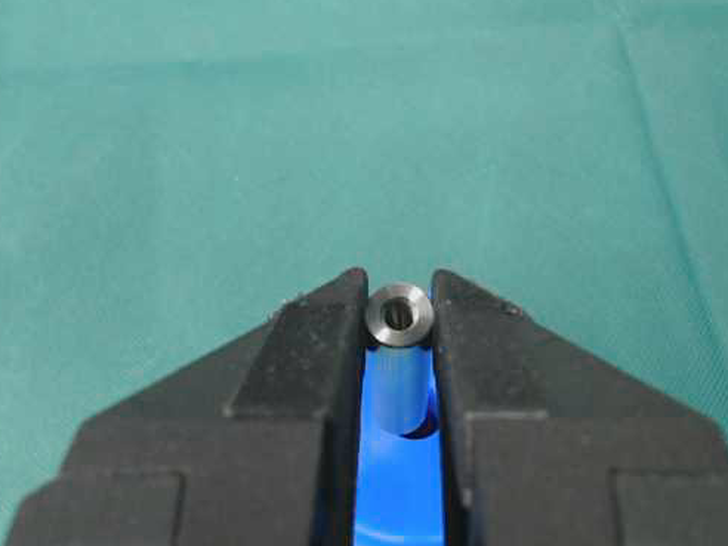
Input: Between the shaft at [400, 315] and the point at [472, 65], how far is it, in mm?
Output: I get 201 millimetres.
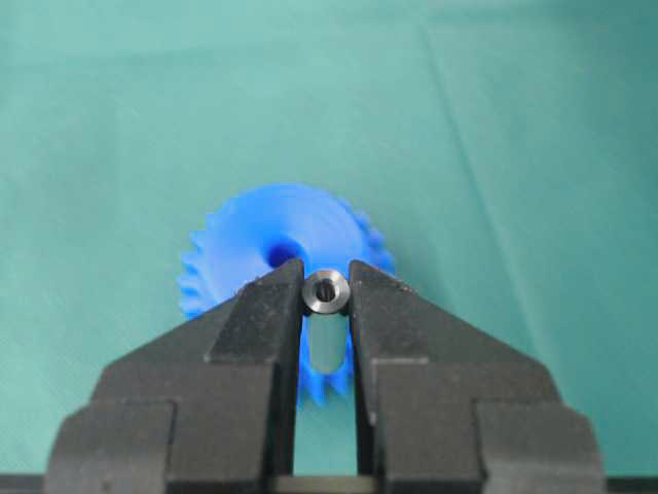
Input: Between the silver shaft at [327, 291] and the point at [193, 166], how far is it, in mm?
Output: I get 183 millimetres.
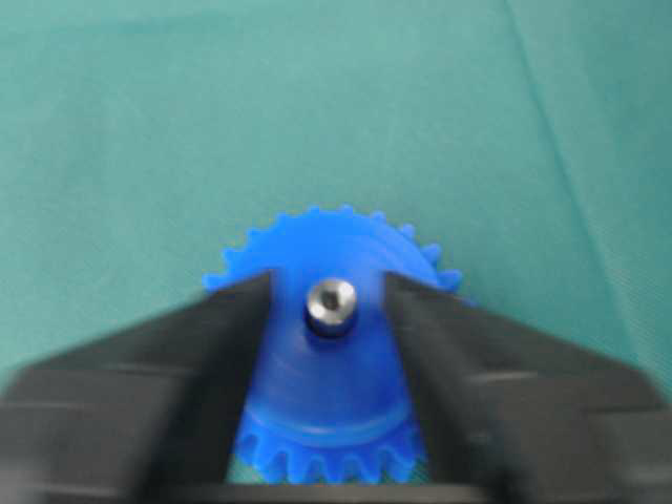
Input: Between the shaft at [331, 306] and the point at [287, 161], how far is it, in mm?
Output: I get 97 millimetres.
